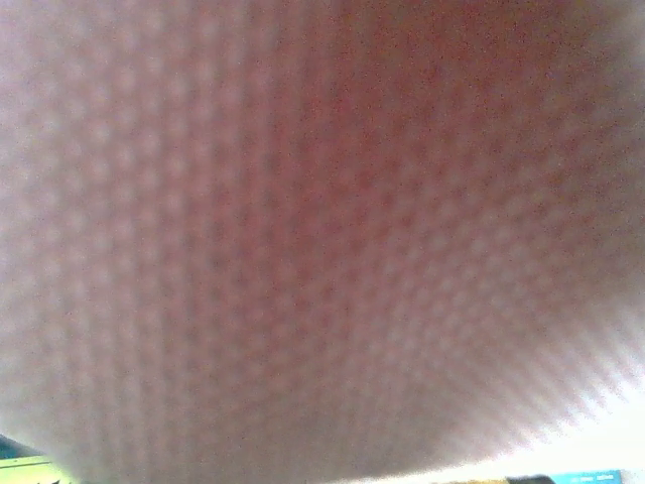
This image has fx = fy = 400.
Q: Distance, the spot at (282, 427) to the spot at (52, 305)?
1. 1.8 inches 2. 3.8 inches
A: 1. 1.8 inches
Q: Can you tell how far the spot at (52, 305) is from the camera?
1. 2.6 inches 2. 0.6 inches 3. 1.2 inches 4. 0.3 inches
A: 1. 2.6 inches
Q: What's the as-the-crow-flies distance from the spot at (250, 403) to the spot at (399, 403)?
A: 1.1 inches
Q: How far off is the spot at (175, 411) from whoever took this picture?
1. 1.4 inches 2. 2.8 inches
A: 2. 2.8 inches
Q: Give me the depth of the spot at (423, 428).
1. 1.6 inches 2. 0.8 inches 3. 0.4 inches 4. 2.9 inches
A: 4. 2.9 inches
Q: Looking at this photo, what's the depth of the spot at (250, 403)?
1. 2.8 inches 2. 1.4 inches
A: 1. 2.8 inches
